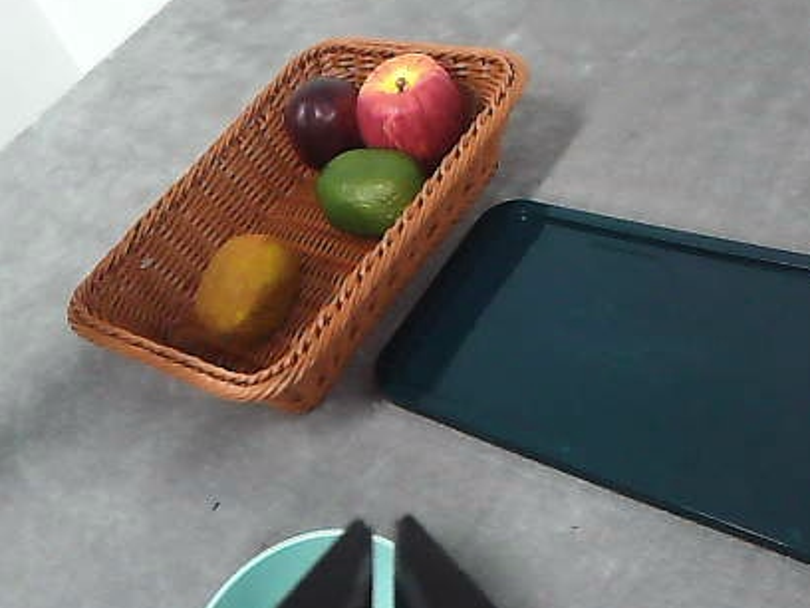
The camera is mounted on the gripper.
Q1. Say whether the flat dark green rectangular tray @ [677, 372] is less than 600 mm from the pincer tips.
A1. Yes.

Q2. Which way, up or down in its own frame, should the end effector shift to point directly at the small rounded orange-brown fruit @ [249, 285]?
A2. Down.

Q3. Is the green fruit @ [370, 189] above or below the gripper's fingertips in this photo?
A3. Above.

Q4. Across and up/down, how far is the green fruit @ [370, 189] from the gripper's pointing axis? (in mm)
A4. Left: 6 mm / down: 42 mm.

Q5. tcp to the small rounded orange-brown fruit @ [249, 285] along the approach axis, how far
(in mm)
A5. 397 mm.

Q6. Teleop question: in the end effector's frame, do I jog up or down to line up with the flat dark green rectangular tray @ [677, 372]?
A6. Down.

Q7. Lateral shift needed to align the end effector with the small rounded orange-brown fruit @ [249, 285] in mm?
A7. Left: 77 mm.

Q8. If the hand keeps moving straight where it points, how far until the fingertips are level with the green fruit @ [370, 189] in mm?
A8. 430 mm.

